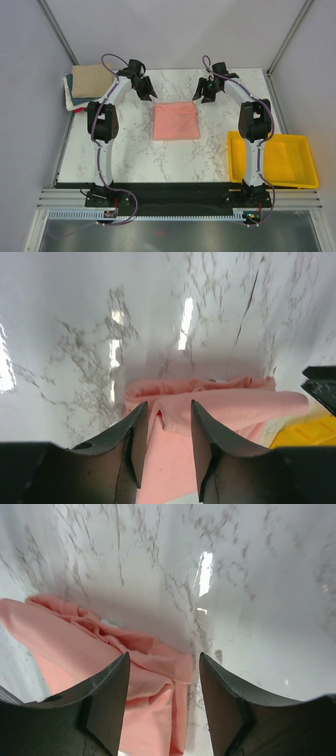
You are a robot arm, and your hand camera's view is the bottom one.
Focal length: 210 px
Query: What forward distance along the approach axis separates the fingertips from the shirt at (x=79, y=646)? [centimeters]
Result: Approximately 4.0 cm.
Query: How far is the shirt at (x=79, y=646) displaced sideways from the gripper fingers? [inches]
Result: Roughly 3.3 in to the left.
